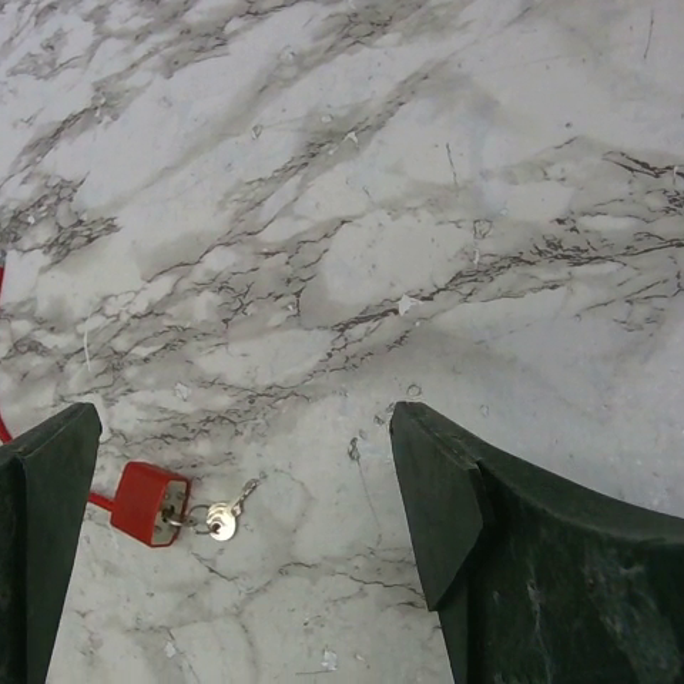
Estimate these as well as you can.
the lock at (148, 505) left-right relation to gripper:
Left
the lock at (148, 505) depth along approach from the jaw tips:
28mm
